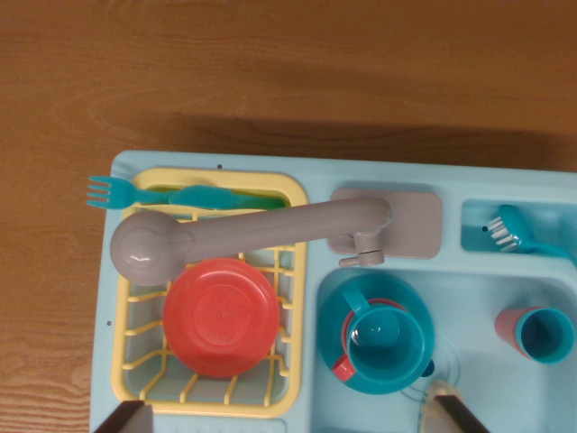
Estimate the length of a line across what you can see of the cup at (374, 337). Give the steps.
Real span ≈ 6.0 cm
Edges: (342, 333), (423, 344)
Span in pixels = √((423 − 342)² + (344 − 333)²) = 82 px
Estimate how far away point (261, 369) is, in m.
0.466
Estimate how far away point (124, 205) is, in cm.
40.9
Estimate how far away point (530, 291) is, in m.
0.473
